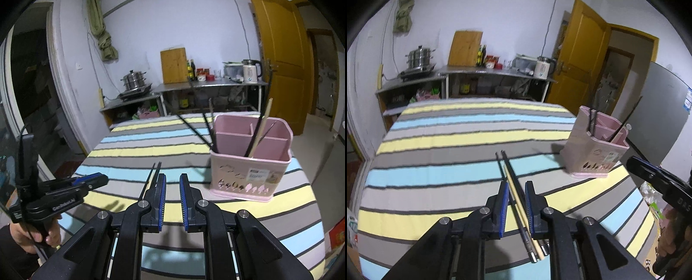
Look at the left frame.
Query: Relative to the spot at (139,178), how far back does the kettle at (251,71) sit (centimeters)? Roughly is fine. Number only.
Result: 58
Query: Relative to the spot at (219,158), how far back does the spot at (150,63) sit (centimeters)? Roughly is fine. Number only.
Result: 122
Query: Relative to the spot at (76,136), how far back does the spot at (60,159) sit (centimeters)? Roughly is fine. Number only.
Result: 71
